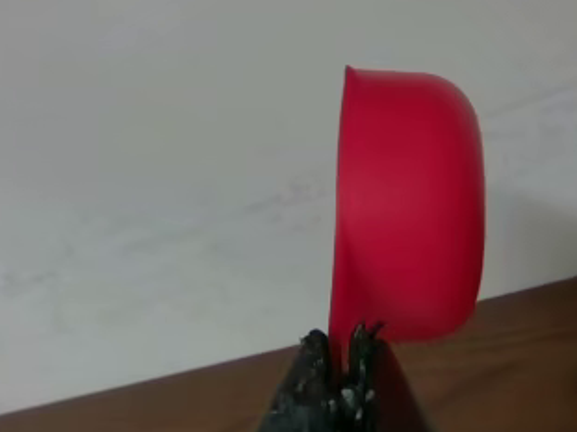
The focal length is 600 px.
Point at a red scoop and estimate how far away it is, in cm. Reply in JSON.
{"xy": [412, 164], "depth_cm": 9.9}
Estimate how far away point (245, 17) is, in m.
0.38
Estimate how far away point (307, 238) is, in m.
0.47
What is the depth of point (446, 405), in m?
0.42
